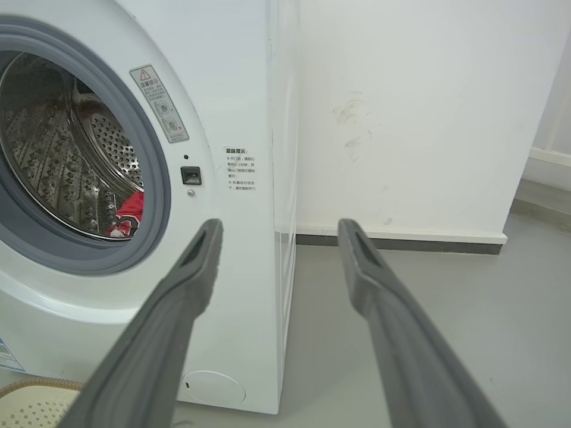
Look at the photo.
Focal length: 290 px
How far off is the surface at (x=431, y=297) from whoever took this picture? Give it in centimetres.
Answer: approx. 83.8 cm
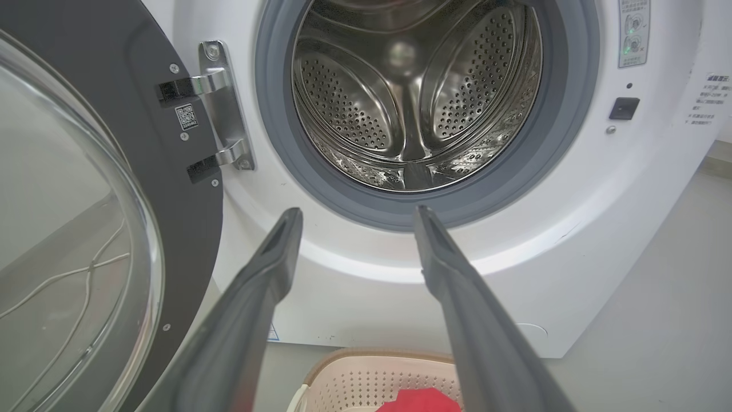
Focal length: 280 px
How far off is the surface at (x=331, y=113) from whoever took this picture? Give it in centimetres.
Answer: approx. 70.9 cm
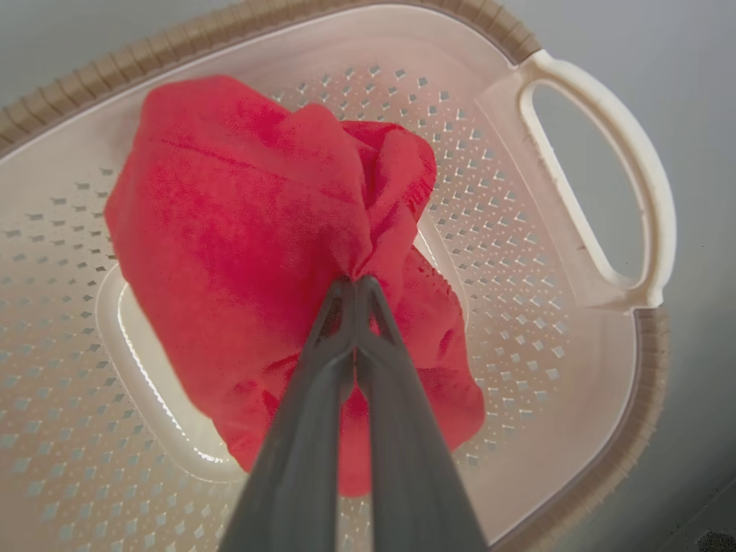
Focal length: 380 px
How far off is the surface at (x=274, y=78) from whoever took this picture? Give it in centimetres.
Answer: approx. 16.3 cm
